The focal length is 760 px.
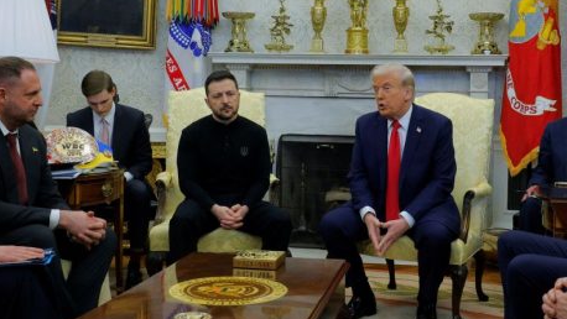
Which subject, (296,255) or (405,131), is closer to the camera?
(405,131)

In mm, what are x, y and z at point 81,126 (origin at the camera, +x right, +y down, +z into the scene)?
(-1468, -241, 5579)

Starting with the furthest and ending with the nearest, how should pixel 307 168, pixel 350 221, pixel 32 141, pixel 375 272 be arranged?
pixel 307 168 → pixel 375 272 → pixel 350 221 → pixel 32 141

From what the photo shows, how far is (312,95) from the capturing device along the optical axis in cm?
718

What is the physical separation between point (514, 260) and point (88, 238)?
197 centimetres

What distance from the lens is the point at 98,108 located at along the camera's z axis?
559cm

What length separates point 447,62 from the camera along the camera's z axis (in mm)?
6706

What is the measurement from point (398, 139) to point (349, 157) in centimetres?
227

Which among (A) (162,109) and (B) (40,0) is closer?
(B) (40,0)

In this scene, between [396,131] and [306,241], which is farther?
[306,241]

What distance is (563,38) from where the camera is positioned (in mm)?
6771

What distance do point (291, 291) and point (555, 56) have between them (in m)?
4.35

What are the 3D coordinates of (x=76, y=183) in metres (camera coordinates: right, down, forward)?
(-1.18, 0.13, 4.41)

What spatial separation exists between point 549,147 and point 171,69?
3.60m

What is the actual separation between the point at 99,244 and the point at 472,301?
2.62m

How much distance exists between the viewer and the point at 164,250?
4821 millimetres

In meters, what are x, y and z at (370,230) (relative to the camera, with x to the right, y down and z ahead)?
(0.51, 0.42, 4.50)

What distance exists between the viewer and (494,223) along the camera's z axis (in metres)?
6.88

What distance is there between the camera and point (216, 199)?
4948 mm

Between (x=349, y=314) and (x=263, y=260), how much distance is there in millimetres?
475

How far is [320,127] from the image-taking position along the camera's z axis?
7.19 m

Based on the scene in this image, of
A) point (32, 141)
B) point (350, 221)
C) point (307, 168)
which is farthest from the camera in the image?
point (307, 168)

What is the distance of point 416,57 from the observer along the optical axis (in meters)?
6.76
